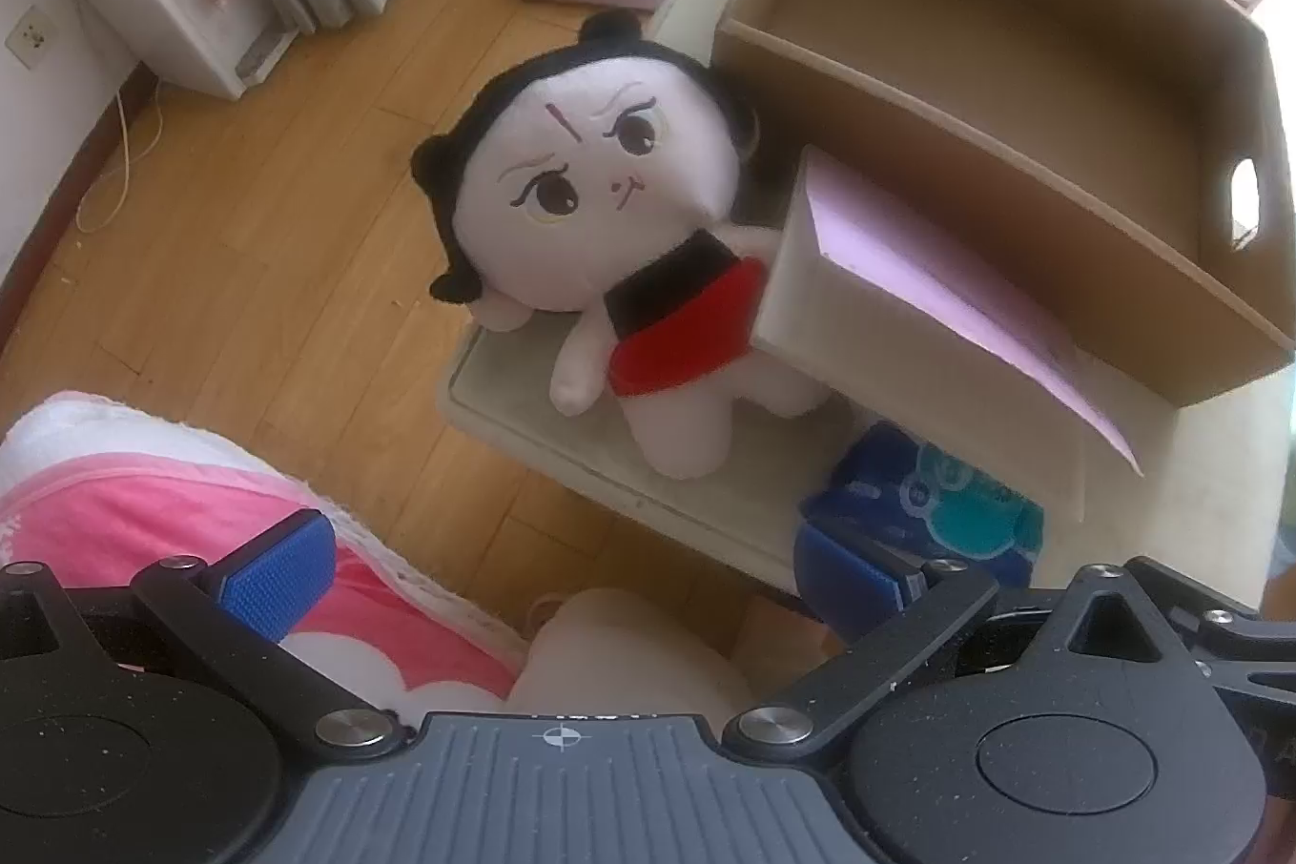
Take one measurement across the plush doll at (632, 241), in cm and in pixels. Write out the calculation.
Physical span: about 20.7 cm
Edges: (478, 94), (809, 409)
Apparent span = sqrt((809 - 478)^2 + (409 - 94)^2) = 457 px
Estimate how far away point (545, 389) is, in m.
0.360
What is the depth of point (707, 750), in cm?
6.1
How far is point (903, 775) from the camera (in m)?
0.053
